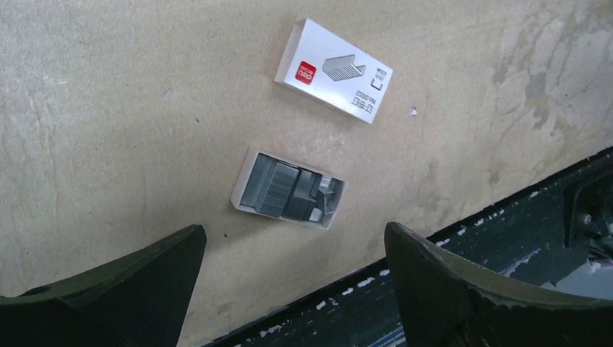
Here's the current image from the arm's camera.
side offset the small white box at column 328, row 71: Right 16 millimetres.
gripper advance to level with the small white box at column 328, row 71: 53 millimetres.
